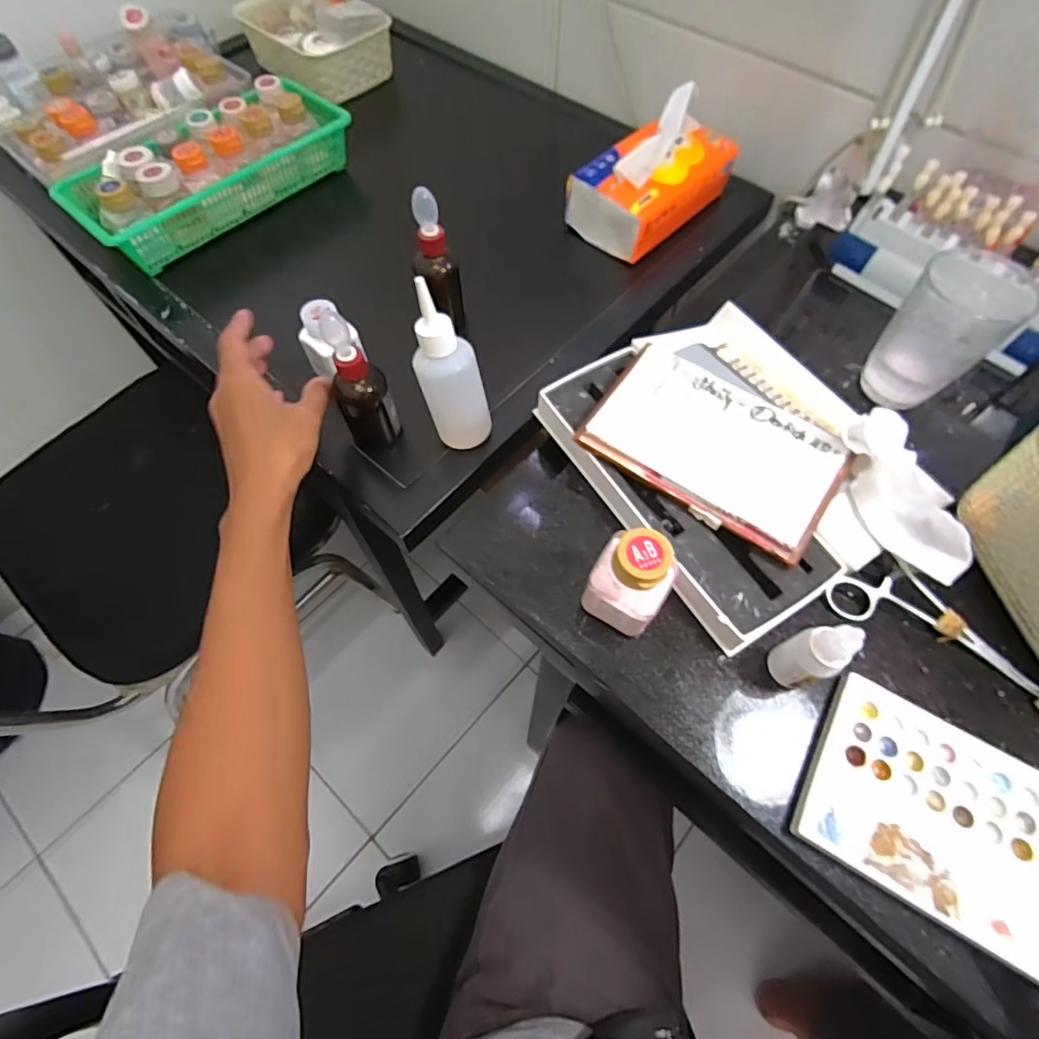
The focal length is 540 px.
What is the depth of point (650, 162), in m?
0.523
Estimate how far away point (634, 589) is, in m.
0.286
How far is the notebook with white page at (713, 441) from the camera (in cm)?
34.5
